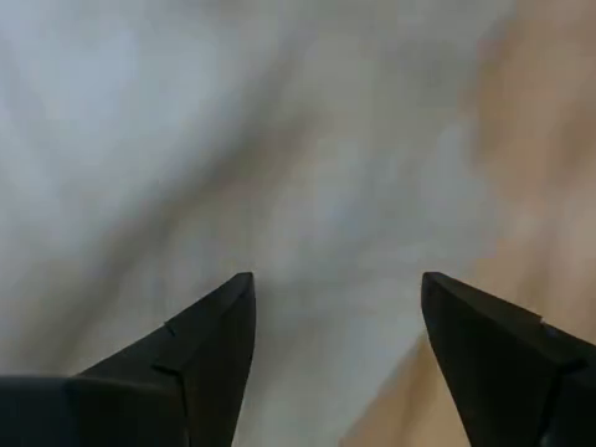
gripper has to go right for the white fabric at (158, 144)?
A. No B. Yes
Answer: A
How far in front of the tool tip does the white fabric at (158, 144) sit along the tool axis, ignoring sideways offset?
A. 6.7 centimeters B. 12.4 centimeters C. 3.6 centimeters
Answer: A
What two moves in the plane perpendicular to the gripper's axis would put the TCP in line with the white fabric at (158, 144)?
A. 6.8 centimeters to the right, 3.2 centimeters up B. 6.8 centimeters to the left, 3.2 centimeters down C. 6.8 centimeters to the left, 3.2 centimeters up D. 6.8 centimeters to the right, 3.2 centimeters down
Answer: C
